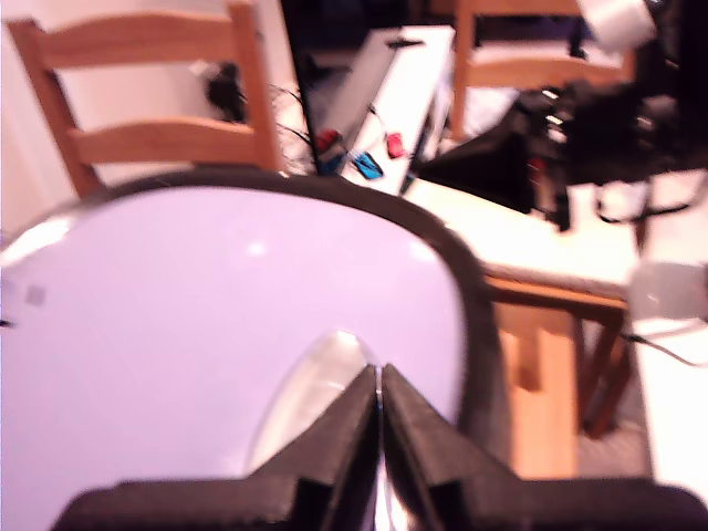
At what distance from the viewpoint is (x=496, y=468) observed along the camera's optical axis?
8.2 centimetres

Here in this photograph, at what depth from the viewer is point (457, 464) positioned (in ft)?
0.27

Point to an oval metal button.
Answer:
(315, 382)

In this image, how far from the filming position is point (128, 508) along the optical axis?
5.5 centimetres

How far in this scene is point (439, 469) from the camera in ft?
0.27

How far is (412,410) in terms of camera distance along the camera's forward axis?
0.337 feet

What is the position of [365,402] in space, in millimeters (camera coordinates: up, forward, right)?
(-30, 108, 2)

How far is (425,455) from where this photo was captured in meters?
0.09

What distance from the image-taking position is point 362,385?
0.383 ft

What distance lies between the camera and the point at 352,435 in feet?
0.31

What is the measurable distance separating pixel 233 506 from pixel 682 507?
0.05 m

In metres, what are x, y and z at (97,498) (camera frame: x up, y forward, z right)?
(-0.027, 0.057, -0.030)
